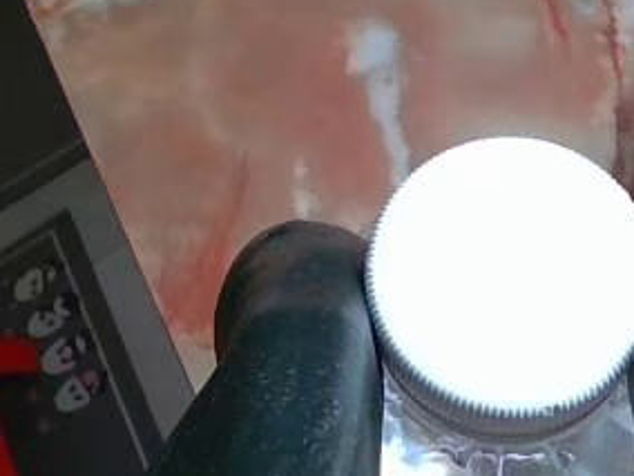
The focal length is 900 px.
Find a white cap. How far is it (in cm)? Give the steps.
Pixel: (510, 278)
Opposite edges: (441, 415), (573, 152)
Size in the image = sqrt((573 - 441)^2 + (415 - 152)^2) = 294 px
Actual size: about 2.9 cm
Depth = focal length * actual size / size in the image = 900 * 2.9 / 294 = 8.9 cm
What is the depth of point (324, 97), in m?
0.252
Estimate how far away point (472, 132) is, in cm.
23.9
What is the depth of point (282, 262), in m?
0.085
